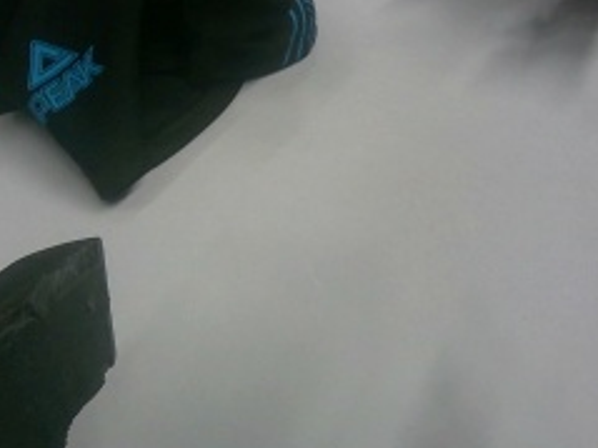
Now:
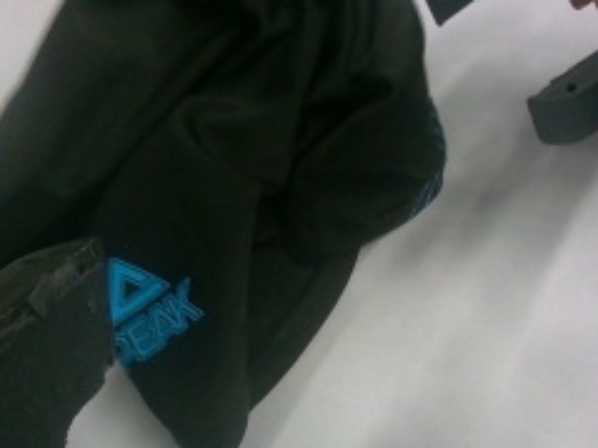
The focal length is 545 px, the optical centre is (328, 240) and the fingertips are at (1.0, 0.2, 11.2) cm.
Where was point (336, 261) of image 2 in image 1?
[221, 85]
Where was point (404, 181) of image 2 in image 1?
[267, 8]
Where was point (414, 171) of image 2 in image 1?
out of view
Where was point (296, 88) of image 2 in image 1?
out of view
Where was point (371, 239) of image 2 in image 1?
[252, 77]
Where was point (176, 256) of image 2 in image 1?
[83, 30]
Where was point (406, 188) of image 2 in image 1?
[269, 16]
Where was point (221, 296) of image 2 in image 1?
[115, 53]
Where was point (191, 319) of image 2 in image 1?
[94, 75]
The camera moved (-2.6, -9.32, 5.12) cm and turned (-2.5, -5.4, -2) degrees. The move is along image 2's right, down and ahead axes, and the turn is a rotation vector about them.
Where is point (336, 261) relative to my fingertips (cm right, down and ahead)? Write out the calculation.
Match in image 1: (221, 85)
Lens distortion: small
Without the rotation = (221, 85) rotated by (2.5, 5.4, 2) degrees = (278, 58)
Parallax in y = 58 - 261 = -203 px
Pixels from centre = 58 - 240 = -182 px
Depth = (focal length × move down - pixels from centre × move ahead) / parallax = (545 × (-9.32) - (-182) × 5.12) / (-203) = (-5079.4 - (-931.84)) / (-203) = -4147.56 / (-203) = 20.4 cm
Right of the camera = (x - centre x) × depth / focal length = (336 - 328) × 20.4 / 545 = 0.3 cm
Down from the camera = (y - centre y) × depth / focal length = (261 - 240) × 20.4 / 545 = 0.8 cm
From the fingertips = (right, down, depth) - fingertips = (0.3, 0.8, 20.4) - (1.0, 0.2, 11.2) = (-0.7, 0.6, 9.2) cm
Between the fingers? no
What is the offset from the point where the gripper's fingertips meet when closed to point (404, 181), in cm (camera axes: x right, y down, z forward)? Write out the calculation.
Match in image 1: (267, 8)
Lens distortion: small
Without the rotation = (267, 8) rotated by (2.5, 5.4, 2) degrees = (327, -20)
Parallax in y = -20 - 181 = -201 px
Pixels from centre = -20 - 240 = -260 px
Depth = (focal length × move down - pixels from centre × move ahead) / parallax = (545 × (-9.32) - (-260) × 5.12) / (-201) = (-5079.4 - (-1331.2)) / (-201) = -3748.2 / (-201) = 18.6 cm
Right of the camera = (x - centre x) × depth / focal length = (404 - 328) × 18.6 / 545 = 2.6 cm
Down from the camera = (y - centre y) × depth / focal length = (181 - 240) × 18.6 / 545 = -2.0 cm
From the fingertips = (right, down, depth) - fingertips = (2.6, -2.0, 18.6) - (1.0, 0.2, 11.2) = (1.6, -2.2, 7.4) cm
Between the fingers? no
